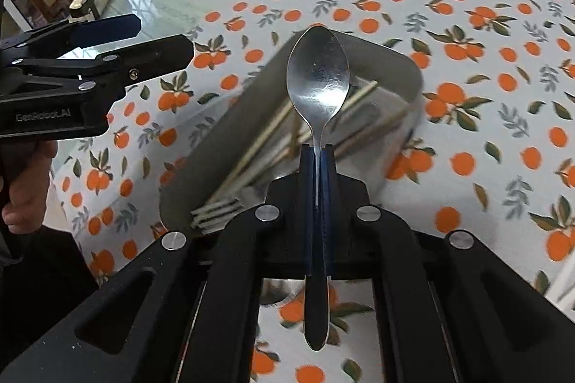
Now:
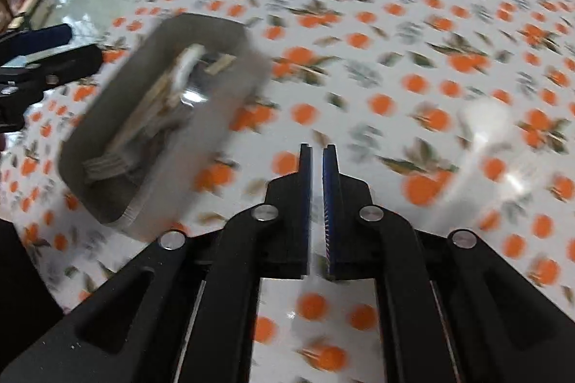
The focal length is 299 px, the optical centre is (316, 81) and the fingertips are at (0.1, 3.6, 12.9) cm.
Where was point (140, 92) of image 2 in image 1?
[263, 121]
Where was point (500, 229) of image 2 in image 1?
out of view
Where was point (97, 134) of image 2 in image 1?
[209, 168]
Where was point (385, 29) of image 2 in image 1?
[528, 71]
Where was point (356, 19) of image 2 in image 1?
[500, 56]
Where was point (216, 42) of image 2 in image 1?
[362, 67]
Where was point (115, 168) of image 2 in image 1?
[227, 215]
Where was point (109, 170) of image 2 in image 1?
[220, 218]
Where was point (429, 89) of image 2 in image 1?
[568, 143]
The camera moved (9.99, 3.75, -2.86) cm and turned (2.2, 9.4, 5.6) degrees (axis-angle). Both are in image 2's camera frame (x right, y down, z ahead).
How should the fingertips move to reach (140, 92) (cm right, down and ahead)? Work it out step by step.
Same point in image 1: (263, 121)
Lens distortion: too large to triangulate
Estimated depth ≈ 27.7 cm
Right of the camera ≈ -18.7 cm
Down from the camera ≈ 1.2 cm
From the fingertips = (right, down, depth) - fingertips = (-18.7, 1.2, 27.7) - (0.1, 3.6, 12.9) = (-18.8, -2.4, 14.8) cm
Would the fingertips close on that exact spot? no
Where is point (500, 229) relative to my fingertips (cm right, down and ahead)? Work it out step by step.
Same point in image 1: out of view, so can't triangulate
Estimated depth ≈ 17.2 cm
Right of the camera ≈ 13.8 cm
Down from the camera ≈ 11.1 cm
From the fingertips = (right, down, depth) - fingertips = (13.8, 11.1, 17.2) - (0.1, 3.6, 12.9) = (13.7, 7.5, 4.3) cm
Would the fingertips close on that exact spot? no
